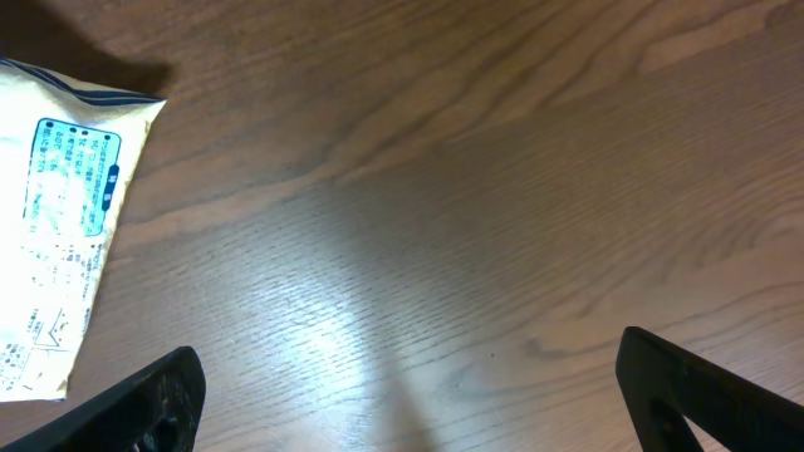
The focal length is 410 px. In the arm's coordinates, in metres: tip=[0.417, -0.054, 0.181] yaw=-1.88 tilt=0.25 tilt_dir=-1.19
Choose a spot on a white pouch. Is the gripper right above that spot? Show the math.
White pouch: at (73, 123)
Going straight down, the gripper lands at: (346, 202)
Error right in the image ≈ -0.132 m
Error up in the image ≈ 0.053 m
Image right, in the arm's axes = (cos(yaw), sin(yaw)) = (cos(-1.88), sin(-1.88)) = (-0.304, -0.953)
Image up, in the arm's axes = (-sin(yaw), cos(yaw)) = (0.953, -0.304)
Move = error right × image right + error up × image up = -0.132 × (-0.304, -0.953) + 0.053 × (0.953, -0.304) = (0.091, 0.110) m
New position = tip + move = (0.417, -0.054) + (0.091, 0.110) = (0.508, 0.056) m
Length of the move = √(0.091² + 0.110²) = 0.143 m
Lined up (within 0.02 m)? 0.143 ≥ 0.02, so no
